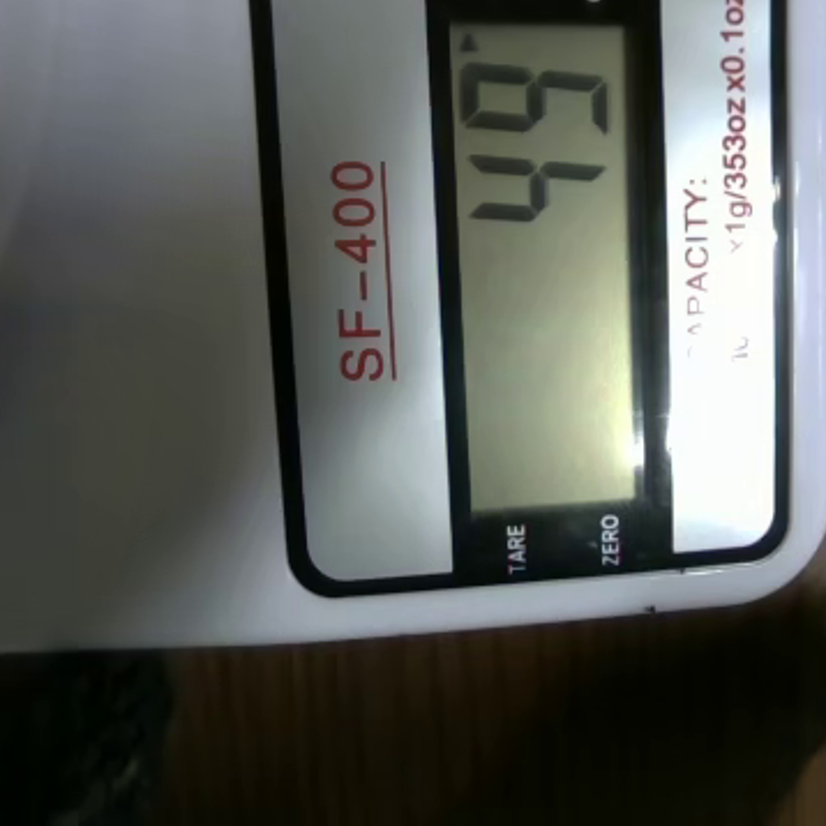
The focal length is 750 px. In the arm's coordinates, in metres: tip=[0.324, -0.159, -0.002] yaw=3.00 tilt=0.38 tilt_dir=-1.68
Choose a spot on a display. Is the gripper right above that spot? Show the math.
Display: at (538, 72)
Where the gripper would land: (519, 646)
Error right in the image ≈ 0.002 m
Error up in the image ≈ 0.072 m
Image right, in the arm's axes = (cos(yaw), sin(yaw)) = (cos(3.00), sin(3.00)) = (-0.990, 0.141)
Image up, in the arm's axes = (-sin(yaw), cos(yaw)) = (-0.141, -0.990)
Move = error right × image right + error up × image up = 0.002 × (-0.990, 0.141) + 0.072 × (-0.141, -0.990) = (-0.012, -0.071) m
New position = tip + move = (0.324, -0.159) + (-0.012, -0.071) = (0.312, -0.230) m
Distance to move = √((-0.012)² + (-0.071)²) = 0.072 m
Lined up (within 0.02 m)? 0.072 ≥ 0.02, so no
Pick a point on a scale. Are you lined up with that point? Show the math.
Scale: at (354, 365)
Where the gripper would land: (519, 646)
Error right in the image ≈ -0.018 m
Error up in the image ≈ 0.040 m
Image right, in the arm's axes = (cos(yaw), sin(yaw)) = (cos(3.00), sin(3.00)) = (-0.990, 0.141)
Image up, in the arm's axes = (-sin(yaw), cos(yaw)) = (-0.141, -0.990)
Move = error right × image right + error up × image up = -0.018 × (-0.990, 0.141) + 0.040 × (-0.141, -0.990) = (0.012, -0.042) m
New position = tip + move = (0.324, -0.159) + (0.012, -0.042) = (0.336, -0.201) m
Distance to move = √(0.012² + (-0.042)²) = 0.044 m
Lined up (within 0.02 m)? 0.044 ≥ 0.02, so no
